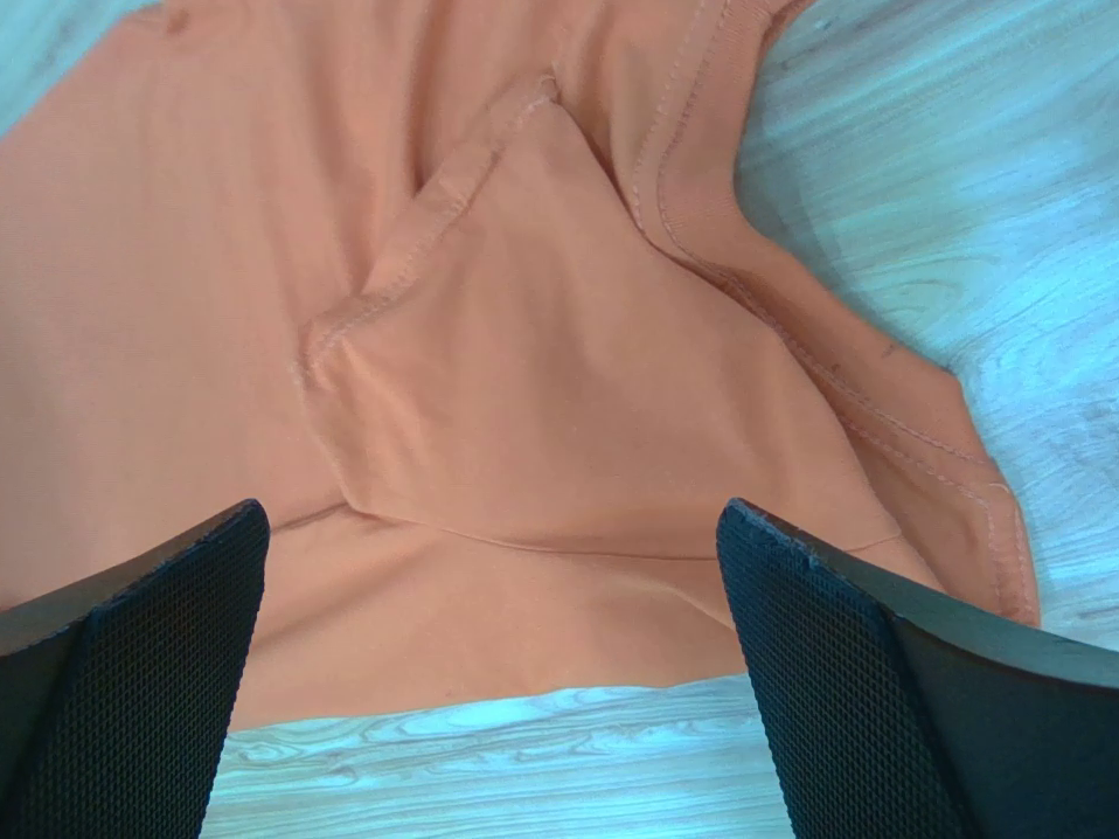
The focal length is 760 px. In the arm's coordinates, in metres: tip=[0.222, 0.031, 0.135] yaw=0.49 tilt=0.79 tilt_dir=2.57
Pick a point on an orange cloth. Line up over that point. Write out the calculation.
Orange cloth: at (346, 274)
Going straight down, the gripper lands at: (664, 396)
Offset right in the image ~ -0.134 m
Offset up in the image ~ 0.042 m
Image right, in the arm's axes = (cos(yaw), sin(yaw)) = (cos(0.49), sin(0.49)) = (0.882, 0.471)
Image up, in the arm's axes = (-sin(yaw), cos(yaw)) = (-0.471, 0.882)
Move = offset right * image right + offset up * image up = -0.134 * (0.882, 0.471) + 0.042 * (-0.471, 0.882) = (-0.138, -0.026) m
New position = tip + move = (0.222, 0.031) + (-0.138, -0.026) = (0.084, 0.005) m
Length of the move = sqrt((-0.138)**2 + (-0.026)**2) = 0.140 m
Lined up already (within 0.02 m)? 0.140 >= 0.02, so no
